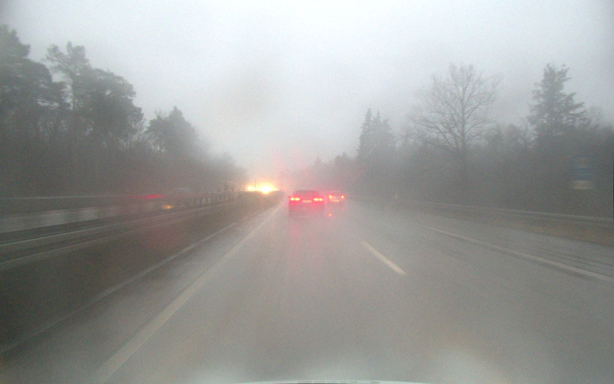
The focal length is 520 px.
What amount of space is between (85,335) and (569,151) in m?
18.0

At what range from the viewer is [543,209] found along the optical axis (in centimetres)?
1918

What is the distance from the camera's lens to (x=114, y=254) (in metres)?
9.24

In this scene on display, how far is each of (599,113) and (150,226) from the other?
15.8 meters

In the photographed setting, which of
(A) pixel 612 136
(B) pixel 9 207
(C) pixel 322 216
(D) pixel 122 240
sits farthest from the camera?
(C) pixel 322 216

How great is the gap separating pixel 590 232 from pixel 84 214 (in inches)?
669

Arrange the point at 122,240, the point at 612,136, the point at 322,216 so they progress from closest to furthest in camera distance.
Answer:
the point at 122,240 → the point at 612,136 → the point at 322,216

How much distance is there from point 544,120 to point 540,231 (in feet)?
12.8

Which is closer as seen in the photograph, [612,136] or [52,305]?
[52,305]

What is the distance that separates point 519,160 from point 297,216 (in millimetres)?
10529

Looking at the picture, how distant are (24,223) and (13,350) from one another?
3307mm

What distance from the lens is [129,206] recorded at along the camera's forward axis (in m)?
10.4

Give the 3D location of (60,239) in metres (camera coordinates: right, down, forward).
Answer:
(-3.67, 0.70, 7.54)

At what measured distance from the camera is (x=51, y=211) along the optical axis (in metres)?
7.49

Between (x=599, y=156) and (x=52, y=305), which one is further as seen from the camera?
(x=599, y=156)

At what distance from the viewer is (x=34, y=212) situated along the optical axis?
7636 mm

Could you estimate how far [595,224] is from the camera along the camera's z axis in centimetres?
1850

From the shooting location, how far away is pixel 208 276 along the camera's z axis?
361 inches

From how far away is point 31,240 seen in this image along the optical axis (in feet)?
24.8

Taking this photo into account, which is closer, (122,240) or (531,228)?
(122,240)

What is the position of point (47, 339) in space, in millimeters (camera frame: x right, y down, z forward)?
(-2649, 1437, 5179)

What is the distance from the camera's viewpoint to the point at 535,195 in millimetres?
19241

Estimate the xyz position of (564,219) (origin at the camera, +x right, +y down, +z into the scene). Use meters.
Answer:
(9.25, 1.07, 18.90)
